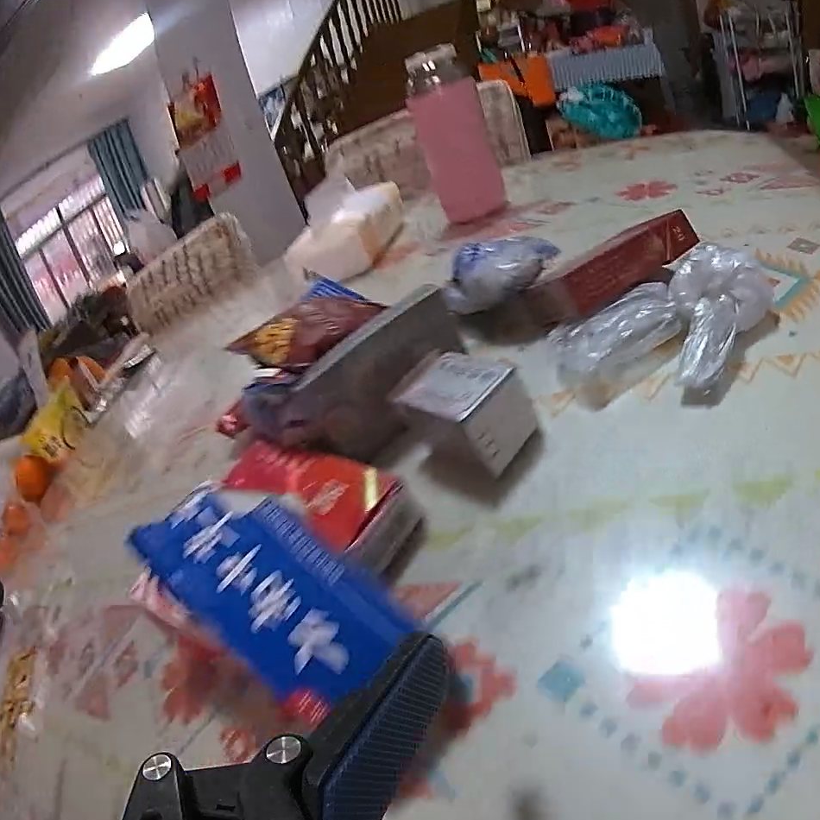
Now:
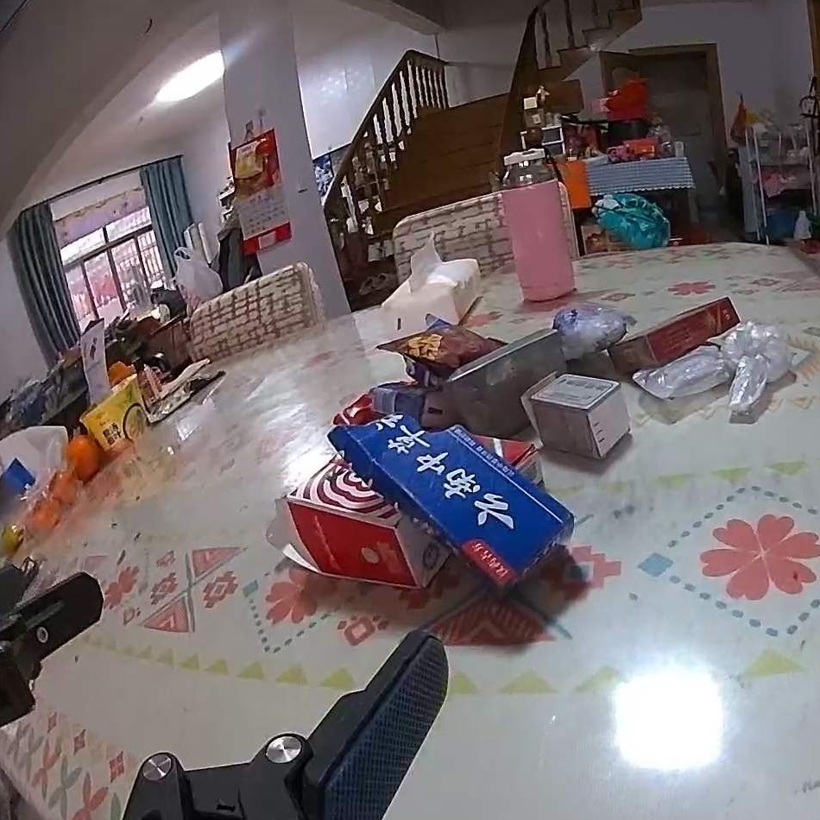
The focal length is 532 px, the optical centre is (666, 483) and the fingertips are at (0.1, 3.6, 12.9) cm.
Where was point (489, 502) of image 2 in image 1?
[312, 627]
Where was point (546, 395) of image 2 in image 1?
[416, 395]
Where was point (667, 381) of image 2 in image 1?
[592, 344]
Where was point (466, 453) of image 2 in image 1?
[279, 548]
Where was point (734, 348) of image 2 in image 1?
[689, 286]
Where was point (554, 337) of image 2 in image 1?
[436, 297]
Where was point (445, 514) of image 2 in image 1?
[257, 656]
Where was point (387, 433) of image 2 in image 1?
[185, 530]
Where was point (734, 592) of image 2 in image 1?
[674, 736]
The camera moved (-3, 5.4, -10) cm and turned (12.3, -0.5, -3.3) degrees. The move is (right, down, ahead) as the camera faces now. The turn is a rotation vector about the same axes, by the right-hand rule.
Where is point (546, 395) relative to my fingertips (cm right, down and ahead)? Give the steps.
Same point in image 1: (416, 395)
Lens distortion: too large to triangulate
Depth by eye ≈ 30.7 cm
Right of the camera ≈ -7.1 cm
Down from the camera ≈ -5.2 cm
Offset = (right, down, depth) - fingertips = (-7.1, -5.2, 30.7) - (0.1, 3.6, 12.9) = (-7.2, -8.8, 17.8) cm
Between the fingers? no
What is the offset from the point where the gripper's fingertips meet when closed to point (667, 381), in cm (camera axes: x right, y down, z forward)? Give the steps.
Same point in image 1: (592, 344)
Lens distortion: small
Corrected for the turn = (592, 344) rotated by (-12.3, 0.5, 3.3) degrees = (604, 458)
Disparity in y = 458 - 381 = 77 px
Pixels from centre = 458 - 483 = -25 px
Depth = (focal length * move down - pixels from centre * move ahead) / disparity = (532 * 5.4 - (-25) * (-10)) / 77 = (2872.8 - 250) / 77 = 2622.8 / 77 = 34.1 cm
Right of the camera = (x - centre x) * depth / focal length = (667 - 666) * 34.1 / 532 = 0.1 cm
Down from the camera = (y - centre y) * depth / focal length = (381 - 483) * 34.1 / 532 = -6.5 cm
Offset = (right, down, depth) - fingertips = (0.1, -6.5, 34.1) - (0.1, 3.6, 12.9) = (0.0, -10.1, 21.2) cm
Between the fingers? no
